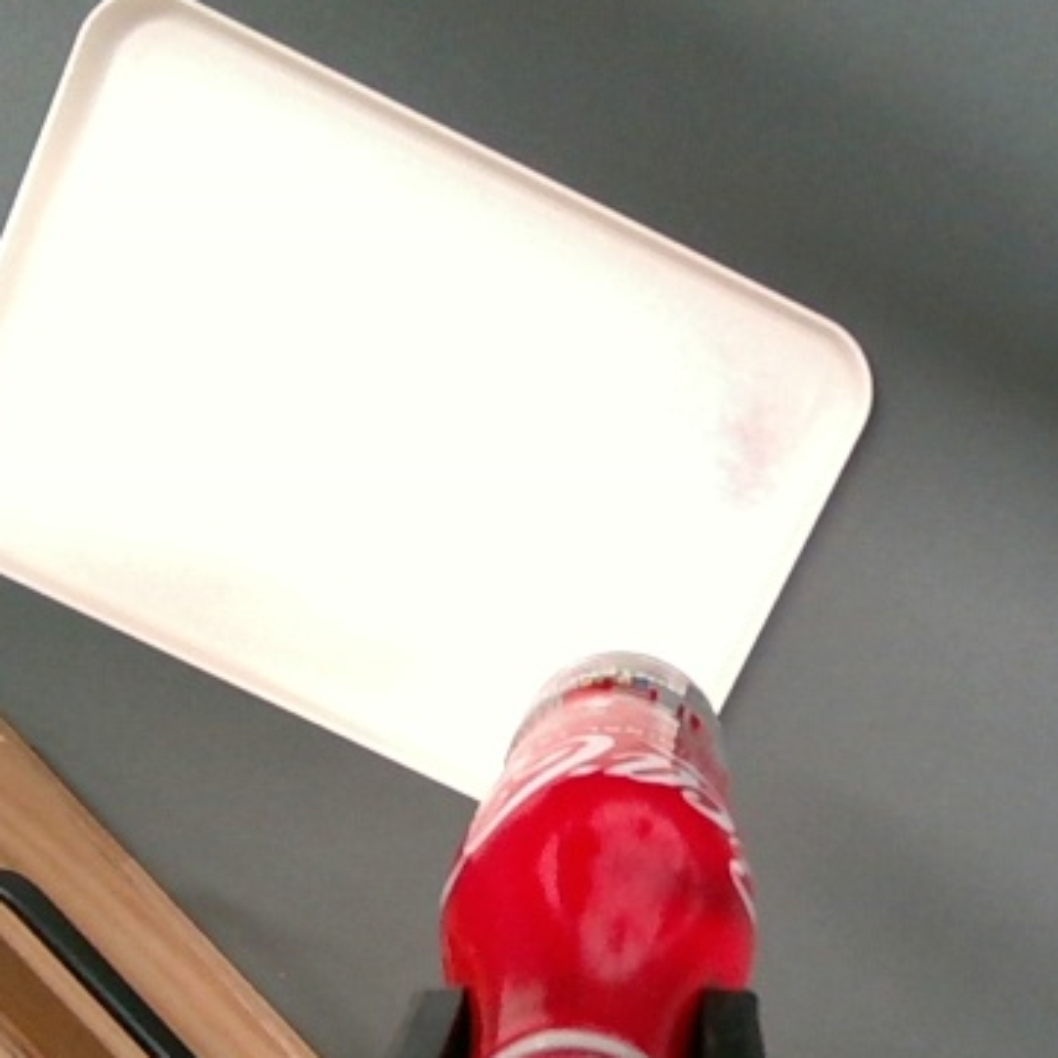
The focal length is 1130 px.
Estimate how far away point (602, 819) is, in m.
0.152
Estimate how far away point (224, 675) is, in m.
0.523
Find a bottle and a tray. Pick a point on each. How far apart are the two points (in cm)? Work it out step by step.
Bottle: pixel (599, 892), depth ~ 14.2 cm
Tray: pixel (323, 400), depth ~ 50.4 cm
Offset in the image plane ~ 20.1 cm
Depth offset = 50.4 - 14.2 = 36.2 cm
Straight-line distance = sqrt(offset in the image plane**2 + depth offset**2) = sqrt(20.1**2 + 36.2**2) = 41.4 cm
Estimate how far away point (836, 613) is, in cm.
52.2
